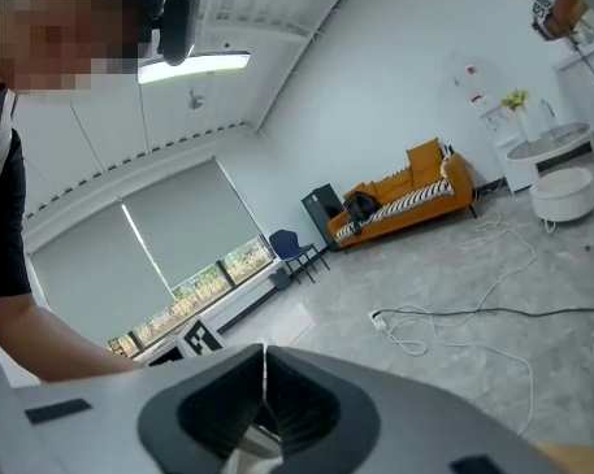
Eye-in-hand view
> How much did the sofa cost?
The photo can't show what the sofa cost, so I can't tell.
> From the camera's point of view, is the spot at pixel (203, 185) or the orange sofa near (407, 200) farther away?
spot at pixel (203, 185)
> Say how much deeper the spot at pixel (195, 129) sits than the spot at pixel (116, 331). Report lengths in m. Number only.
0.87
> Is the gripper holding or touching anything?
No object can be clearly seen held between the gripper's dark fingers.
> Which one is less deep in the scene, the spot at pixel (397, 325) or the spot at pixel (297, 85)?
spot at pixel (397, 325)
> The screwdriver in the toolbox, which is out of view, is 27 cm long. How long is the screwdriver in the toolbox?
27 cm
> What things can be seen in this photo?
There is a sofa with a striped cover and a dark item on it, a dark chair, a dark cabinet, a round table, a white round stool, flowers, window blinds, cables on the floor, a ceiling light, part of a person and the gripper.
